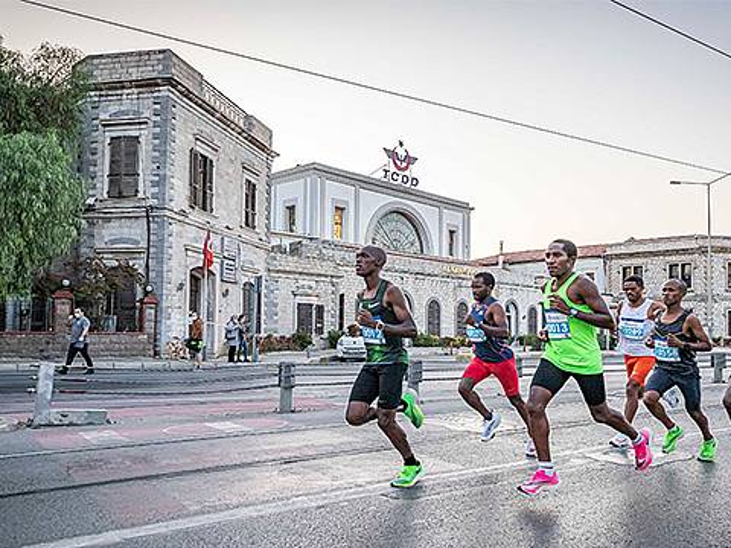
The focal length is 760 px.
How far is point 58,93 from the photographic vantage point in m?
27.1

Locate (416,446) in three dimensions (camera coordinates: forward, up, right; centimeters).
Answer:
(831, -188, 56)

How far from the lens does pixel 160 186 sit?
92.2 ft

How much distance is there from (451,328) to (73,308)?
26.4 metres

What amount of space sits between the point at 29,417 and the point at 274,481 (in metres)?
5.92

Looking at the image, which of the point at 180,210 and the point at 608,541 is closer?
the point at 608,541

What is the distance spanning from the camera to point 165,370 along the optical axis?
76.0ft

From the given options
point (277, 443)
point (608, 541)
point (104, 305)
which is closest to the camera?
point (608, 541)

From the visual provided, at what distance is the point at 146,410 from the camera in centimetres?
1274

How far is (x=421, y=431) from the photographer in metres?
9.58

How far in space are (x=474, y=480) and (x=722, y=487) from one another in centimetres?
205

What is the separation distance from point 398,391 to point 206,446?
10.4 feet

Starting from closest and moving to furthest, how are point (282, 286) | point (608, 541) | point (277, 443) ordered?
point (608, 541) < point (277, 443) < point (282, 286)

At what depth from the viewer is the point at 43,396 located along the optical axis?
10234mm

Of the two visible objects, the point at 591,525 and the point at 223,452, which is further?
the point at 223,452

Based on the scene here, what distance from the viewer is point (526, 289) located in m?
53.6

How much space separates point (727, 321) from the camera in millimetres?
66400

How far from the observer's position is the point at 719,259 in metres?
64.3

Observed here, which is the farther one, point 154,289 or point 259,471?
point 154,289

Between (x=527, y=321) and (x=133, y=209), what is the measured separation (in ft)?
107

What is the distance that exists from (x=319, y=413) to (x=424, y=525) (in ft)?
22.9

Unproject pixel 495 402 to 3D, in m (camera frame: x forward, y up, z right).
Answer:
(13.38, -2.27, 2.30)

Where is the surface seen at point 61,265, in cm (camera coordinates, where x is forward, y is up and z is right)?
(2811, 30, -1096)
